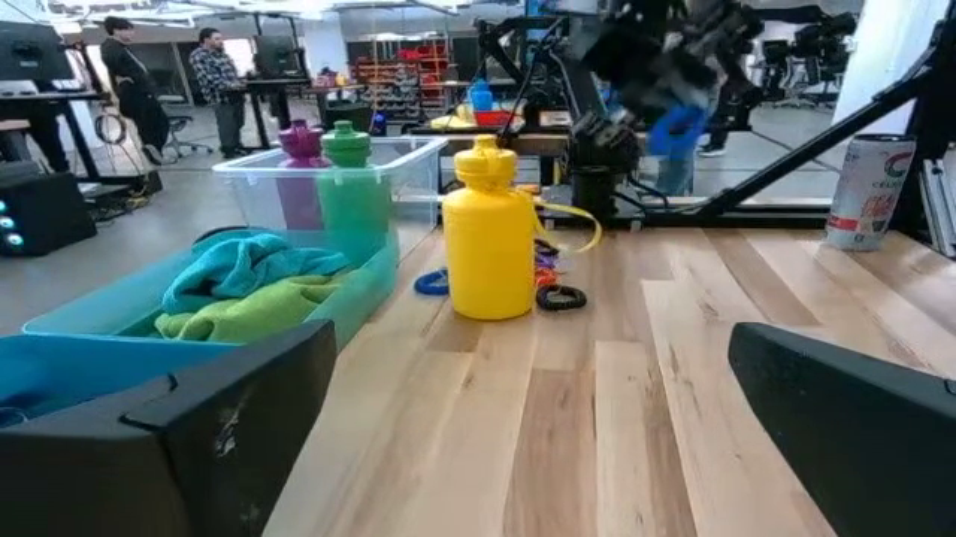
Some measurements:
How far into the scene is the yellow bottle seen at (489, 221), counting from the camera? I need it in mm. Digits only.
452
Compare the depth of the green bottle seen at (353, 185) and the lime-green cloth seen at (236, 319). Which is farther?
green bottle
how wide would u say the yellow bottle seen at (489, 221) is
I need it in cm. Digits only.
8.9
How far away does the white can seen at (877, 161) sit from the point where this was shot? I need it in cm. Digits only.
60.6
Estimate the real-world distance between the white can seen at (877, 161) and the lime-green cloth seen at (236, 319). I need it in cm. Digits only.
75.5
